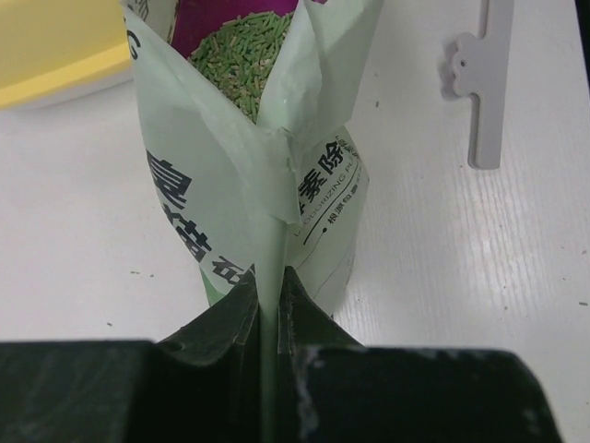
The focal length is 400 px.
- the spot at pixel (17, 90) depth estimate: 29.5 cm
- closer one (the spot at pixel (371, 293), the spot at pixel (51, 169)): the spot at pixel (371, 293)
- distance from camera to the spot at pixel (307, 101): 10.8 cm
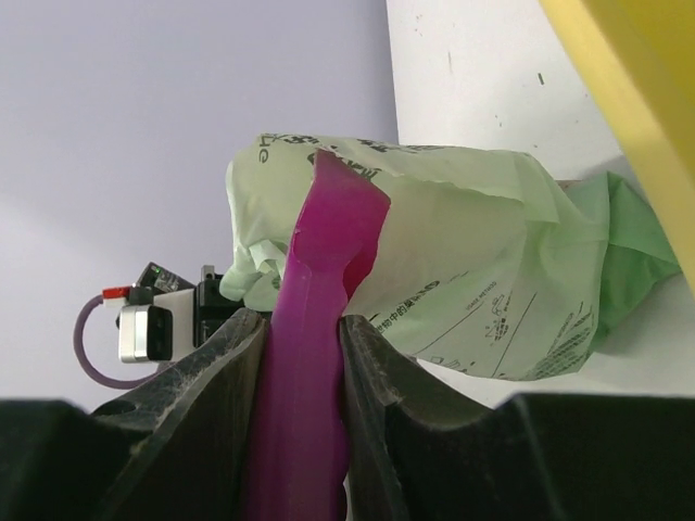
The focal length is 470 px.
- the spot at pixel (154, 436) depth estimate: 4.2 cm
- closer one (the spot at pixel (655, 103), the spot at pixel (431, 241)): the spot at pixel (655, 103)
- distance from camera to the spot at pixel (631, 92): 11.6 cm
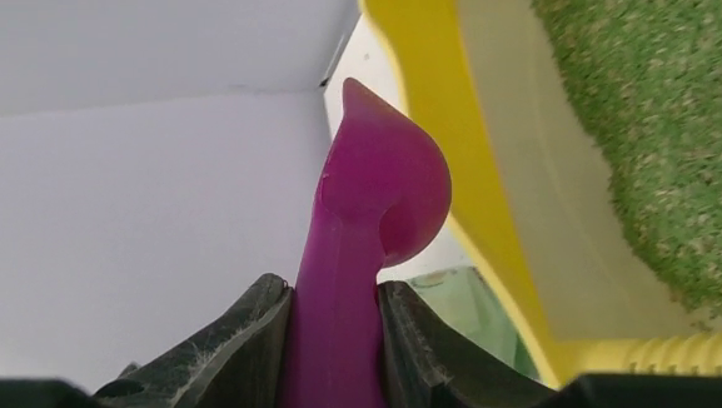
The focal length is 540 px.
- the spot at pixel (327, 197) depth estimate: 15.5 cm
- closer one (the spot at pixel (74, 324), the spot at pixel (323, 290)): the spot at pixel (323, 290)
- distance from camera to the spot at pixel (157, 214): 99.3 cm
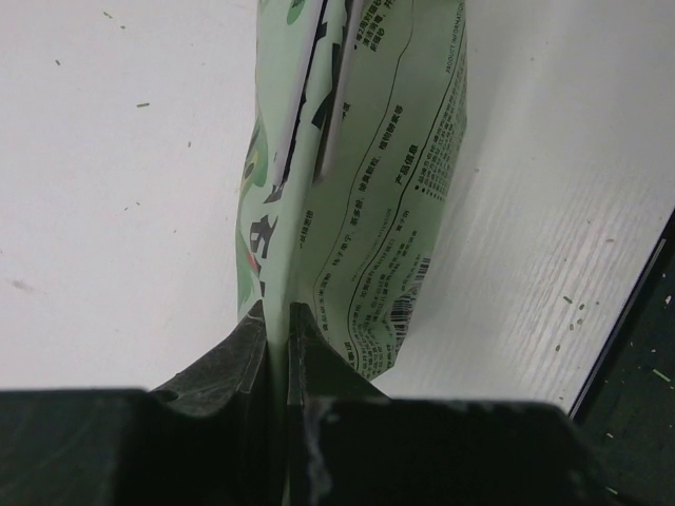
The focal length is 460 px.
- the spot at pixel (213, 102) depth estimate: 32.2 cm
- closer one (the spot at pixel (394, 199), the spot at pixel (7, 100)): the spot at pixel (394, 199)
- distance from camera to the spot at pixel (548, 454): 3.2 cm
